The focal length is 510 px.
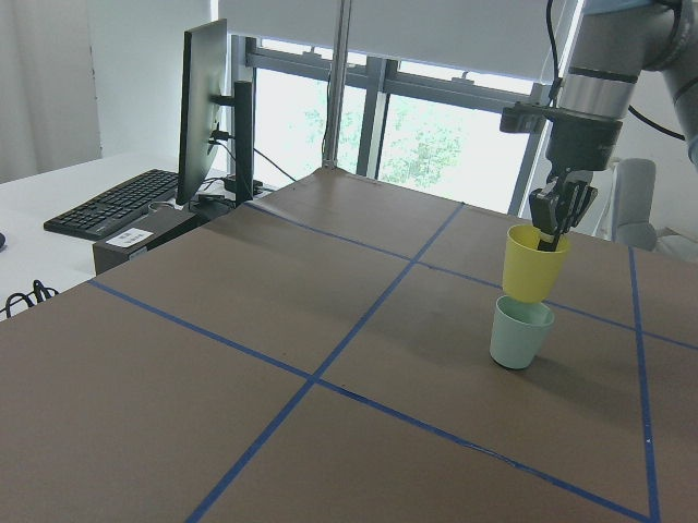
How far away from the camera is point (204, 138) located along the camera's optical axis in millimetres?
1044

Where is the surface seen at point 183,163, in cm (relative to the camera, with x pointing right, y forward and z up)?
(-30.6, 93.7, 18.5)

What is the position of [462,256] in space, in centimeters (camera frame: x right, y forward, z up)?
(22.8, 101.2, 1.4)

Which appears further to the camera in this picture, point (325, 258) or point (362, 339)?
point (325, 258)

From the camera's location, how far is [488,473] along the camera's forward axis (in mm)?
544

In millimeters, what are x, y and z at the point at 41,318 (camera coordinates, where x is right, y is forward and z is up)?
(-413, 680, -74)

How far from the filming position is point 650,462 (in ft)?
1.922

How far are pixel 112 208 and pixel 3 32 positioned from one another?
1.312 metres

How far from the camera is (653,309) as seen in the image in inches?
36.01

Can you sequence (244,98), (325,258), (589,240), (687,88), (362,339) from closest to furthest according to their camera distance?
1. (687,88)
2. (362,339)
3. (325,258)
4. (244,98)
5. (589,240)

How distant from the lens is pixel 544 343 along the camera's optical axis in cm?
77.6

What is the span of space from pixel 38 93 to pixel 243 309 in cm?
186.0

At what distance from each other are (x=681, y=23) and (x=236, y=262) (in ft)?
2.300

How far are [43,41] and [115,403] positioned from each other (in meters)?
1.935

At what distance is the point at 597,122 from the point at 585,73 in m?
0.058

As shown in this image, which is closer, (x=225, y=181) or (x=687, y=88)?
(x=687, y=88)

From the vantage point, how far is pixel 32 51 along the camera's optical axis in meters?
1.972

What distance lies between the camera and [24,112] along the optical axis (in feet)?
6.874

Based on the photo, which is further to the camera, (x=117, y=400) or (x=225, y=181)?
(x=225, y=181)

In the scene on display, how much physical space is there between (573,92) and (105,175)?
1.218 m

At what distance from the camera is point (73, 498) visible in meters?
0.460

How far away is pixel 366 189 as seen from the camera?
4.244 feet

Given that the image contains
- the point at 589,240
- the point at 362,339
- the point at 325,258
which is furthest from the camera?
the point at 589,240
